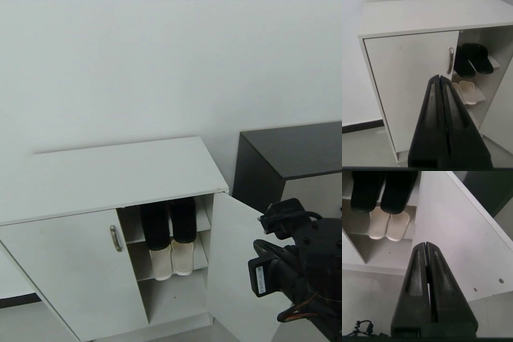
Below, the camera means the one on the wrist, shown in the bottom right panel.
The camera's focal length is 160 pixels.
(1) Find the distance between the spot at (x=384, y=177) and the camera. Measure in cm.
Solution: Around 48.3 cm.
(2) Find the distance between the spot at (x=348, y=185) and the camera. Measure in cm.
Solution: Around 46.4 cm.
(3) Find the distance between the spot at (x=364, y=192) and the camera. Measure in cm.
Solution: Around 45.2 cm.
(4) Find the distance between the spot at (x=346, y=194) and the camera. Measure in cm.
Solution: Around 45.2 cm.
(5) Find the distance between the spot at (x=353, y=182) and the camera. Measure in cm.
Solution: Around 47.0 cm.
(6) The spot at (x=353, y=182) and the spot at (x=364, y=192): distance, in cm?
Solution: Around 6.2 cm.
